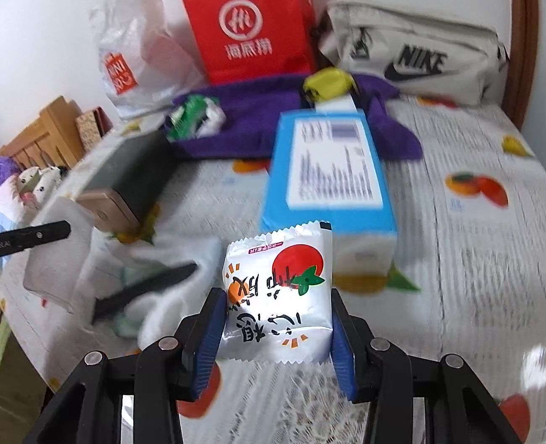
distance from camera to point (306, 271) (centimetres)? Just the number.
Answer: 10.4
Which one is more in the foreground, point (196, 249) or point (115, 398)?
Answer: point (115, 398)
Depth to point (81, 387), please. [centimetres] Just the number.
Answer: 4.7
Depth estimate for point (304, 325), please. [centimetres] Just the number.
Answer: 9.7
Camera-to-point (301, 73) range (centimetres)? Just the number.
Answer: 43.4
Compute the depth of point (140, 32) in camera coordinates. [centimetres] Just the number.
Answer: 35.7
